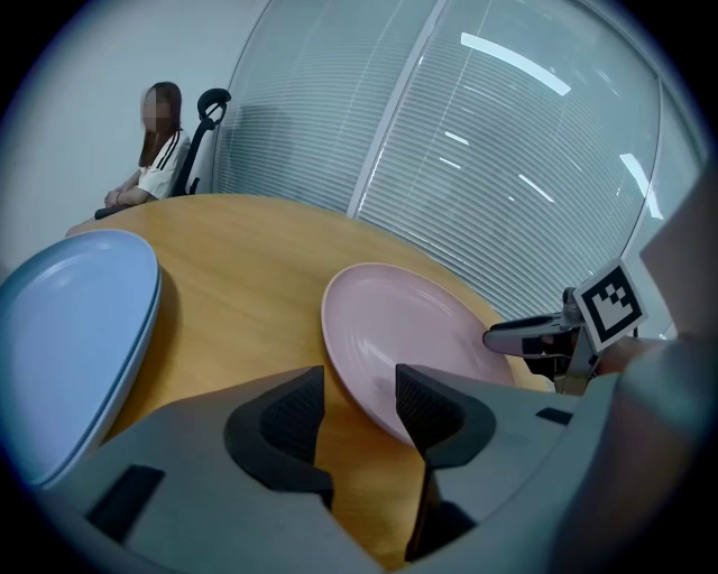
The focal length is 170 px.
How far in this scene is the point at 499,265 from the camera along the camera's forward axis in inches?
20.89

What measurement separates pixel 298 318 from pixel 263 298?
4.7 centimetres

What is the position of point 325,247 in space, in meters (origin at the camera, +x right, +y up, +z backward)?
(-0.066, 0.076, -0.327)

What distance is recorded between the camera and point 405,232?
2.053 feet

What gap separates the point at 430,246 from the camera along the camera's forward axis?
2.000 ft

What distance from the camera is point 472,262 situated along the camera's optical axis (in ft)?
1.869

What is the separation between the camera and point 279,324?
0.155m

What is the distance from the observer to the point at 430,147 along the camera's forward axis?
1.534 ft

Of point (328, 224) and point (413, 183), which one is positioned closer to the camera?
point (328, 224)

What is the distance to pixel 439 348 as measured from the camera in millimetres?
167

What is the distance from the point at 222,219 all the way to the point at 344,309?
0.330 m

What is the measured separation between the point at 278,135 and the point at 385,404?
1.054 m

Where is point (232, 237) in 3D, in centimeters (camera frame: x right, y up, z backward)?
(-21.2, 8.2, -24.1)

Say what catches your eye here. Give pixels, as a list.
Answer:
- pink plate (415, 326)

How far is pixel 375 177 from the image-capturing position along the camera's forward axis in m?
0.580

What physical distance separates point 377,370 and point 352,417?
42 millimetres

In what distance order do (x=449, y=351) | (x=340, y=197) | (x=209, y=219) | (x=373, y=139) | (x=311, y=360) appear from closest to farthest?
(x=311, y=360), (x=449, y=351), (x=209, y=219), (x=373, y=139), (x=340, y=197)

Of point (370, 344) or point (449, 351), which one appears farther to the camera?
point (449, 351)
